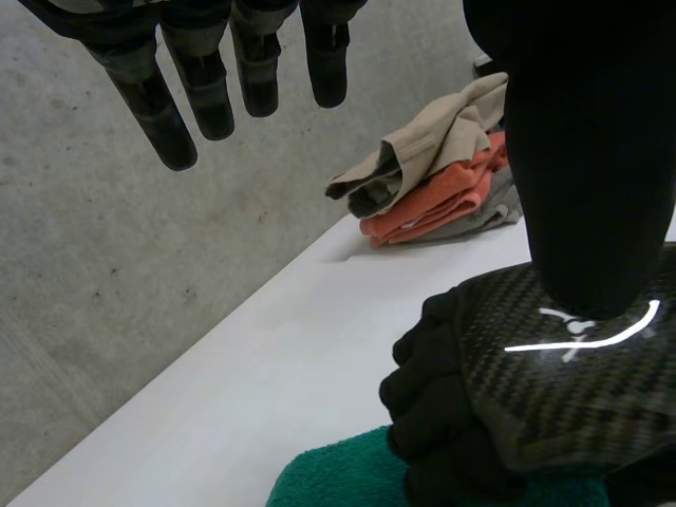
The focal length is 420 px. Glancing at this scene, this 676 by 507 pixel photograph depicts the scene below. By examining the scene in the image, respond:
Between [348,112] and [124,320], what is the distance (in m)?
0.699

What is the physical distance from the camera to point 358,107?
1.054 m

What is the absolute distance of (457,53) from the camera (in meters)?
1.495

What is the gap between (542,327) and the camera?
0.164m

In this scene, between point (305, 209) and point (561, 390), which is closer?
point (561, 390)

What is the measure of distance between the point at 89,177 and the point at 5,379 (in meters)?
0.282

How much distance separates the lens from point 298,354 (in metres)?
0.493

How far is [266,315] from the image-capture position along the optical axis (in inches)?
25.62

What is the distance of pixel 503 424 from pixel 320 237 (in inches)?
30.70

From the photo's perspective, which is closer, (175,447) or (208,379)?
(175,447)

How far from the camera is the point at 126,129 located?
633 millimetres

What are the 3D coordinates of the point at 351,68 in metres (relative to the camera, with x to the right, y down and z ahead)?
(0.031, -0.479, 1.046)

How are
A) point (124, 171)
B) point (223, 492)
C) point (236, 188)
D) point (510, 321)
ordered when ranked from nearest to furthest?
point (510, 321) < point (223, 492) < point (124, 171) < point (236, 188)

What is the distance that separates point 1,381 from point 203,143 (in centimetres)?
45.2

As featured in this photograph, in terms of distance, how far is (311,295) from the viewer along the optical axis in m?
0.636

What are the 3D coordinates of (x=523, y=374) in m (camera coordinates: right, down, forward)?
(0.069, 0.044, 0.154)

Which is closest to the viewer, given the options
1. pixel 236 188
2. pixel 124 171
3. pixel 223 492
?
pixel 223 492

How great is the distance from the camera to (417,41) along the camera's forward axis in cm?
128.6

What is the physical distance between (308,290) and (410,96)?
0.825 m

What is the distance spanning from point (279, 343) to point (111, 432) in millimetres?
248

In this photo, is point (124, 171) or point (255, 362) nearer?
point (255, 362)

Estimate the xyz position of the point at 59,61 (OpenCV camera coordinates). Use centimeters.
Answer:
(-39.1, -27.4, 57.5)

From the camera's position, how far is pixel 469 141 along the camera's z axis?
0.515m
